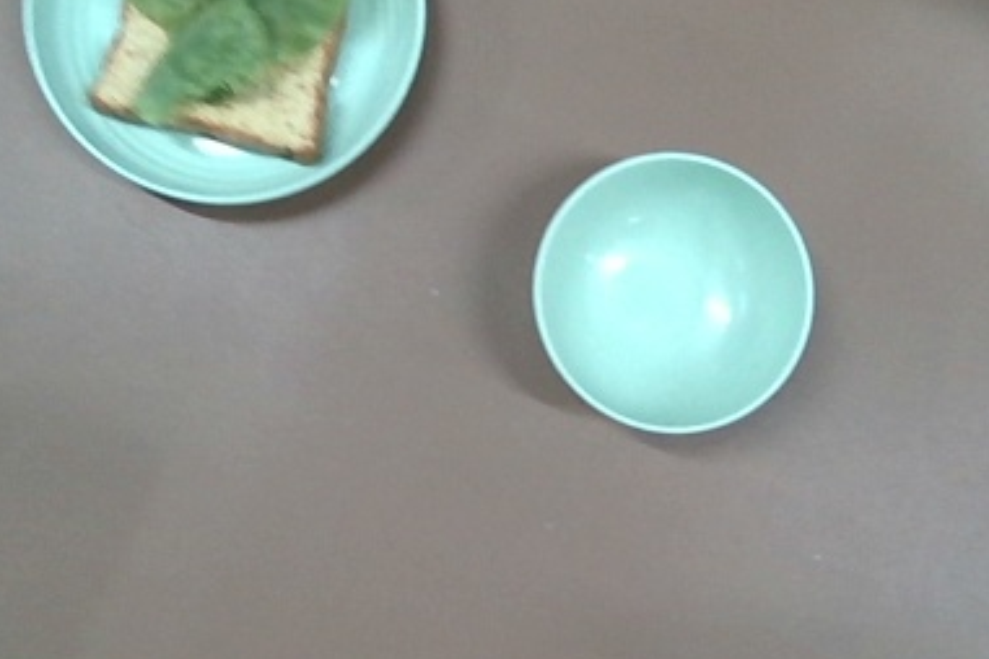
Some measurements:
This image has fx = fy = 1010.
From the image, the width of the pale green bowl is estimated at 0.14 m.
